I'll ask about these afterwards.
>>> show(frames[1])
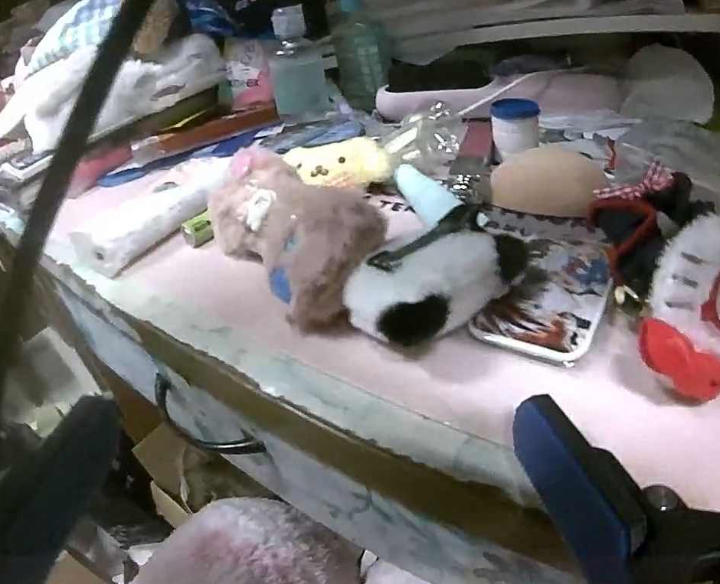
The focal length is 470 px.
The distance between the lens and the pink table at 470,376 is 14 centimeters.
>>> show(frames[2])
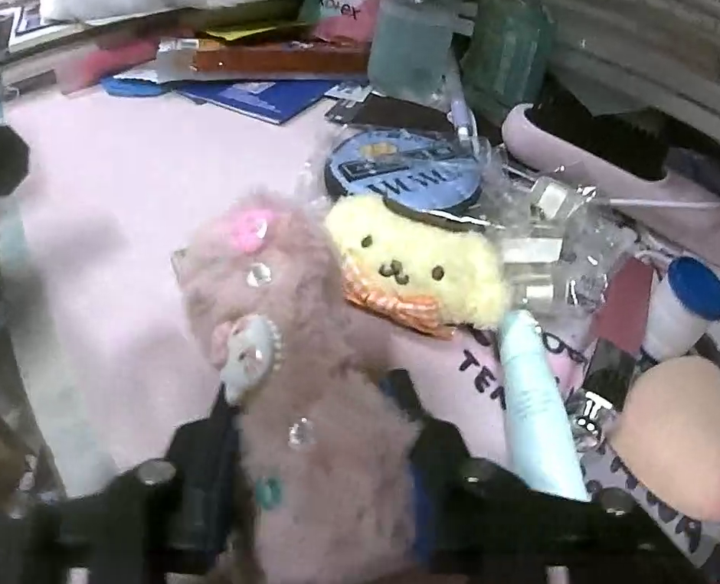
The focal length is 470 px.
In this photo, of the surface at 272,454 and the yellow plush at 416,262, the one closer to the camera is the surface at 272,454.
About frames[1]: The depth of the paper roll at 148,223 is 24 centimeters.
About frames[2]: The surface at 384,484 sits 9 centimeters from the camera.
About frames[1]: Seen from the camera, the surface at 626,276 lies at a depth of 15 centimeters.
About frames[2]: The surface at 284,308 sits 11 centimeters from the camera.
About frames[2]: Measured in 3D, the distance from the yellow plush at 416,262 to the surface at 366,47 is 23 centimeters.
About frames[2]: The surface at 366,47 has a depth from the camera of 31 centimeters.
